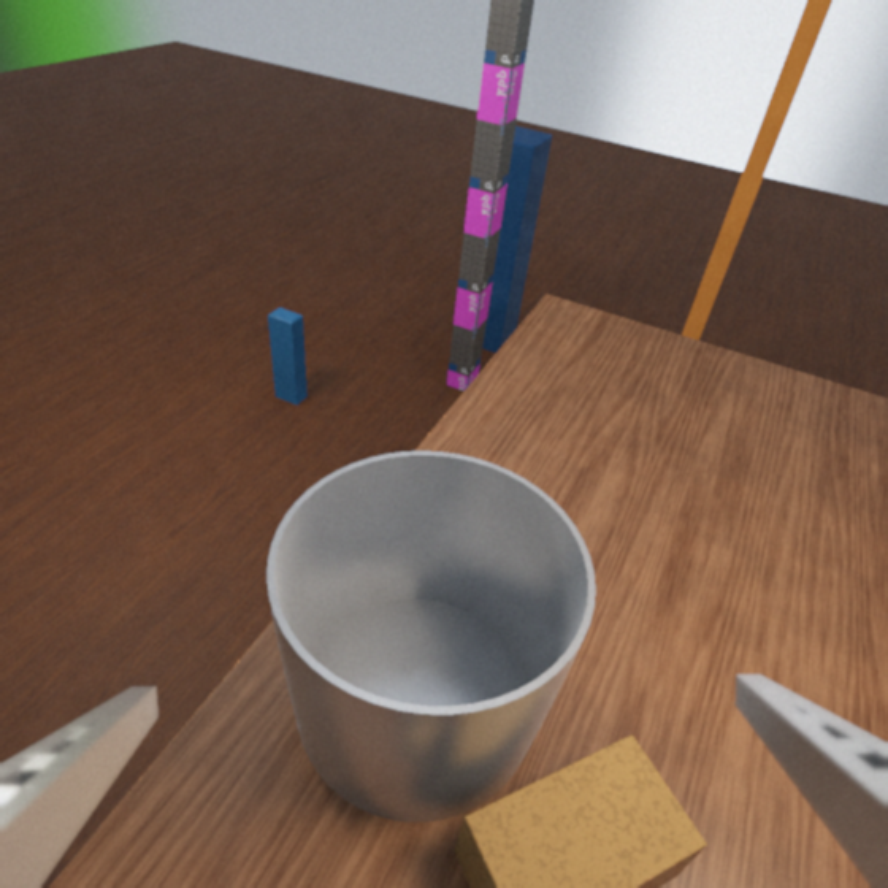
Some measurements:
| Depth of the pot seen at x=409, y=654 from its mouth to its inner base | 17.4 cm |
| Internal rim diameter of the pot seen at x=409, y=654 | 20.5 cm |
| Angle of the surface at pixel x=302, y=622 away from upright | 3 deg |
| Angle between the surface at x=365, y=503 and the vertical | 2 deg |
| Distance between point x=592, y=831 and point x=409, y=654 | 20.8 cm |
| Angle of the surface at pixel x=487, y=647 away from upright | 90 deg |
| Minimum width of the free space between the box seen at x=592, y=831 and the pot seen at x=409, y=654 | 1.6 cm |
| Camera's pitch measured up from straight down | 49 deg |
